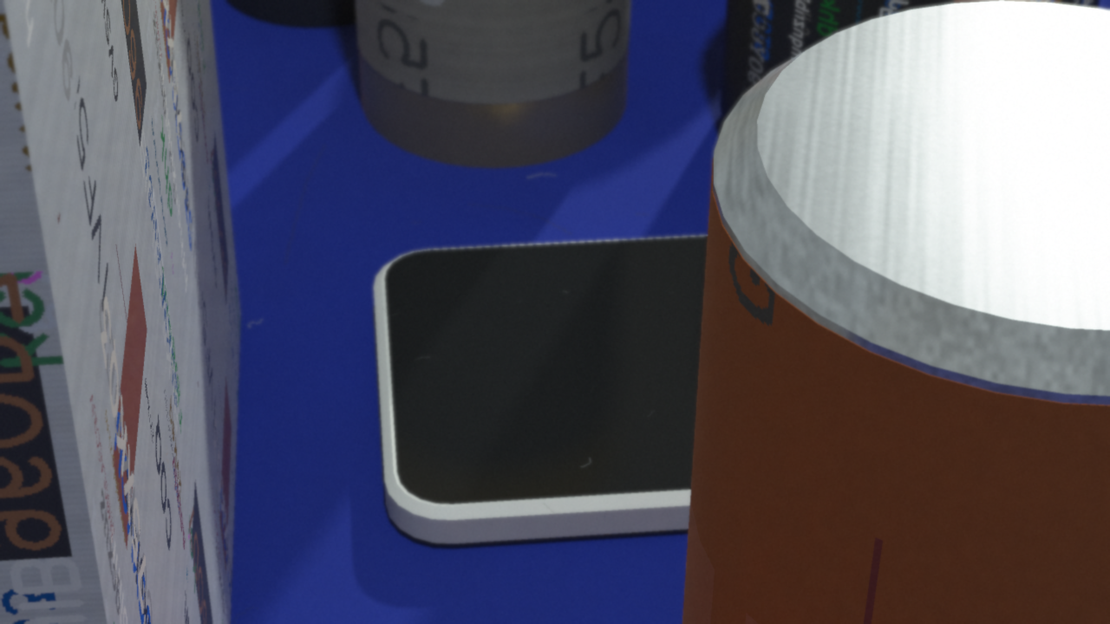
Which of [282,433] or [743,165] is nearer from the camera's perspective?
[743,165]

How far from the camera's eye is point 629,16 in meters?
0.43

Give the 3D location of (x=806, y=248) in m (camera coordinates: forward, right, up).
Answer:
(0.191, 0.023, 0.006)

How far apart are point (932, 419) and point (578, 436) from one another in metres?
0.16

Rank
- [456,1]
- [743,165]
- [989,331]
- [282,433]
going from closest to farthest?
[989,331]
[743,165]
[282,433]
[456,1]

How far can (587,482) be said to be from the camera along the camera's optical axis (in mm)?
334

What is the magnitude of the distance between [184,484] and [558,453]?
94 millimetres

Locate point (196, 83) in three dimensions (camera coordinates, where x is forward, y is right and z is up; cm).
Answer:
(30.7, -5.2, 3.3)

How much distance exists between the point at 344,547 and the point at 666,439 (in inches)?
2.15

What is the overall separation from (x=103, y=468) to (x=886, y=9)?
22.6 cm

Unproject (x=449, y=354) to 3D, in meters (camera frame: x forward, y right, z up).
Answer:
(0.360, -0.018, -0.007)

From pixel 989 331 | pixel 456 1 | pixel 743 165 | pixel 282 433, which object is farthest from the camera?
pixel 456 1

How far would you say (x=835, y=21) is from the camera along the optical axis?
38.2 centimetres

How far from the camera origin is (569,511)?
331 millimetres

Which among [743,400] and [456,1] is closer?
[743,400]

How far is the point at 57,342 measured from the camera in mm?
163

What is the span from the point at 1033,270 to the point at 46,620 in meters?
0.09

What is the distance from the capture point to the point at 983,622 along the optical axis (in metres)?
0.20

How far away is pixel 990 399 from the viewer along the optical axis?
0.18 metres

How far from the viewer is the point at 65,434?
0.17m

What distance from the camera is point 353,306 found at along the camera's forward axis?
0.38 m

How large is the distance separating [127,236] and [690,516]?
0.07 m

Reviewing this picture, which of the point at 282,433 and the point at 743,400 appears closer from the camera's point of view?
the point at 743,400
